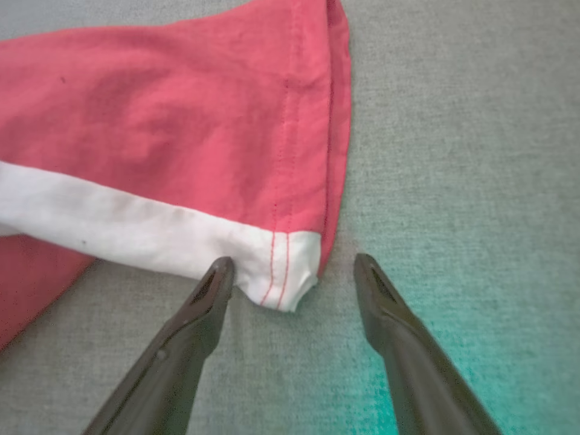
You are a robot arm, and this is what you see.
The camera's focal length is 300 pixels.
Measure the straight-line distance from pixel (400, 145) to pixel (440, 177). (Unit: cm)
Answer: 2.0 centimeters.
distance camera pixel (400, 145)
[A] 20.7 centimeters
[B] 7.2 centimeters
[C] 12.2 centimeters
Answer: [C] 12.2 centimeters
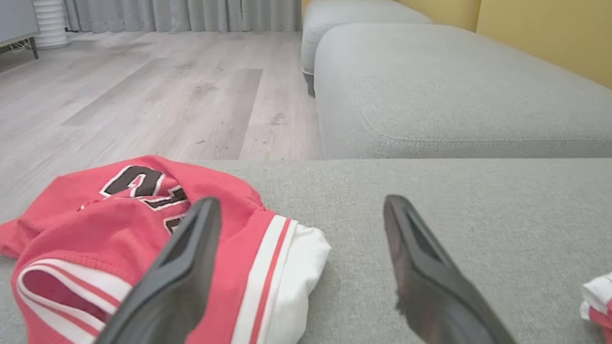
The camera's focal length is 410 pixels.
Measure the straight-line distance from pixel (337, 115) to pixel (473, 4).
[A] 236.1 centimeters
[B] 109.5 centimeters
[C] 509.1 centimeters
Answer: [B] 109.5 centimeters
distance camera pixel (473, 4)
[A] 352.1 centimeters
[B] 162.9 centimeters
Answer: [B] 162.9 centimeters
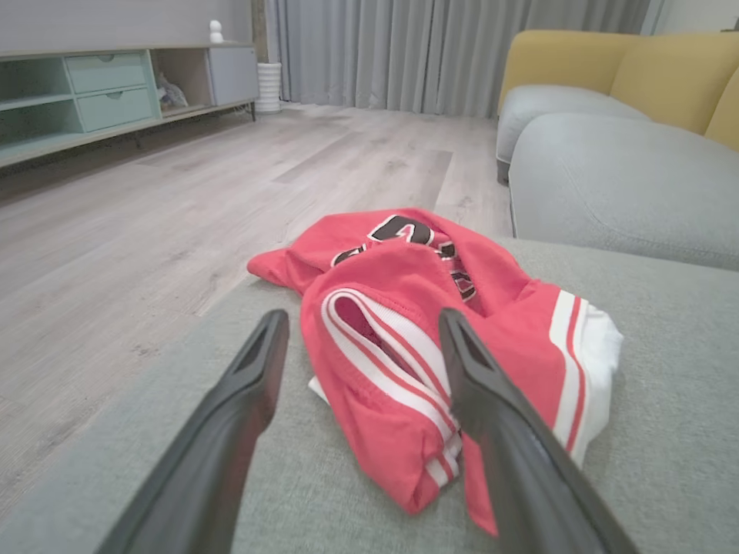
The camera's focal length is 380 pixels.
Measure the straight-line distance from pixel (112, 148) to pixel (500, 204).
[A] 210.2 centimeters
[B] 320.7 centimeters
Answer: [A] 210.2 centimeters
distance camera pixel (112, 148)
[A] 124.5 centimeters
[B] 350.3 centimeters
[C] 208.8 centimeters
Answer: [C] 208.8 centimeters
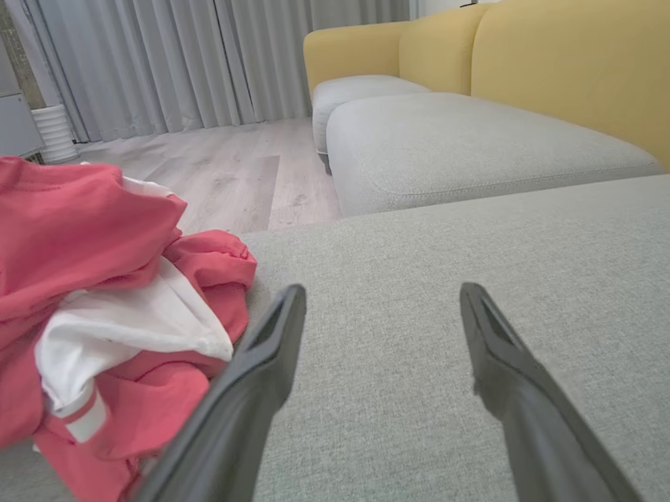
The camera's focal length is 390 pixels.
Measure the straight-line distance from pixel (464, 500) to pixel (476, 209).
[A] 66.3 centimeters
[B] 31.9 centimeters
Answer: [B] 31.9 centimeters
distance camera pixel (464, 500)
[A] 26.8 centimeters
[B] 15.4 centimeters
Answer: [B] 15.4 centimeters
